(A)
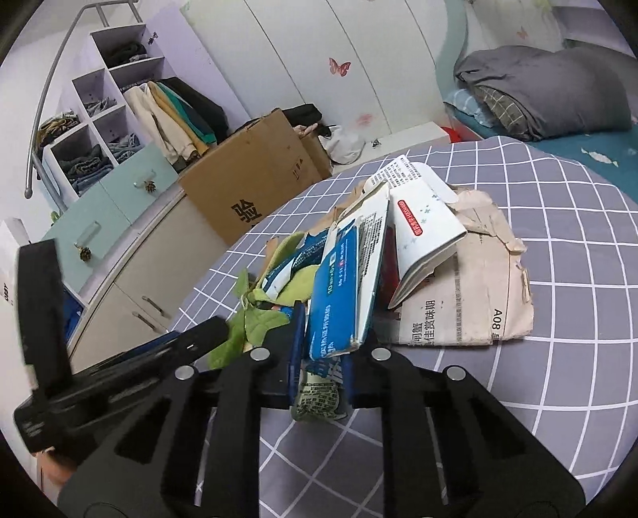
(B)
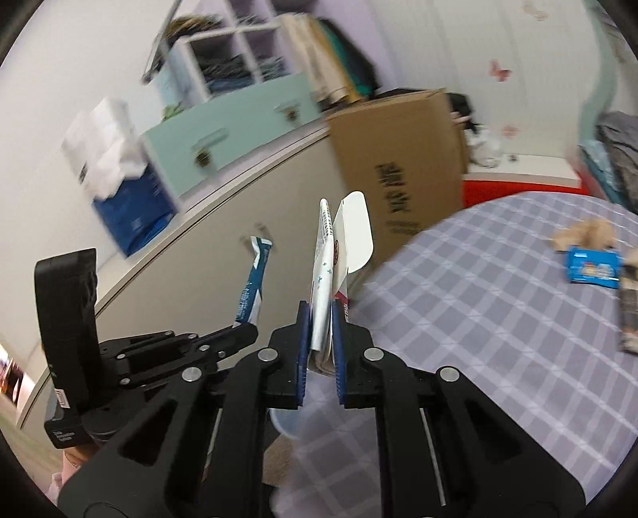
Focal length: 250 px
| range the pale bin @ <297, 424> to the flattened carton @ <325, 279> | 14 cm |
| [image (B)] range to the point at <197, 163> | 66 cm |
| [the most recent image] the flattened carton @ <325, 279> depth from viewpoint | 13 cm |
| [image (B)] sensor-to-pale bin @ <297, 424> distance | 16 cm |
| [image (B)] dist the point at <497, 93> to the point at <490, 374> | 143 cm |
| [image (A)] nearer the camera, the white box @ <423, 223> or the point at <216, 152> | The white box @ <423, 223> |
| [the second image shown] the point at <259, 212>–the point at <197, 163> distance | 26 cm |
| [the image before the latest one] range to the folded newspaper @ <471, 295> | 12 cm |
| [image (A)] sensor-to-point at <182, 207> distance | 92 cm |
